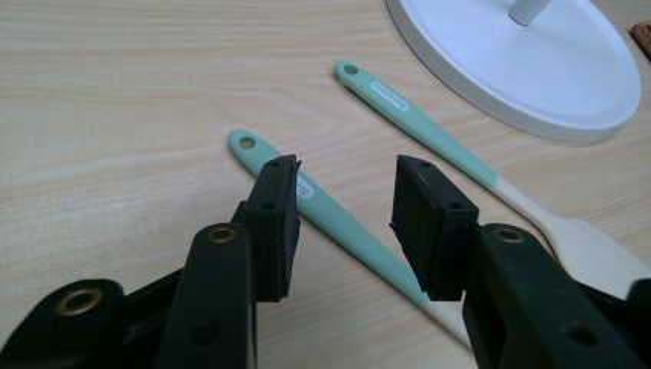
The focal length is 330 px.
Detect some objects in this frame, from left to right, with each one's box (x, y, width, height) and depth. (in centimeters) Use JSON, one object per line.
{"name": "green and white spatula", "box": [229, 129, 241, 217], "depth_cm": 14.3}
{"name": "green and white spatula", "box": [335, 62, 316, 236], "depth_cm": 17.7}
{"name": "white round stand", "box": [387, 0, 255, 141], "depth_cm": 23.6}

